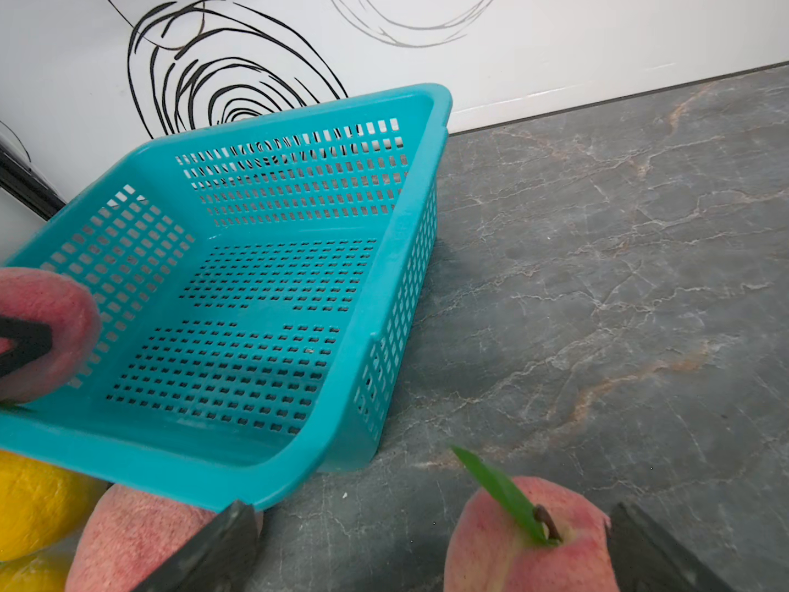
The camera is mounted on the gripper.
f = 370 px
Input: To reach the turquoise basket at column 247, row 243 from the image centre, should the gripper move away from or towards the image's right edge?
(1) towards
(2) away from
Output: 2
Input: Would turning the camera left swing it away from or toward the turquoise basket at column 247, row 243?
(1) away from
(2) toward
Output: 2
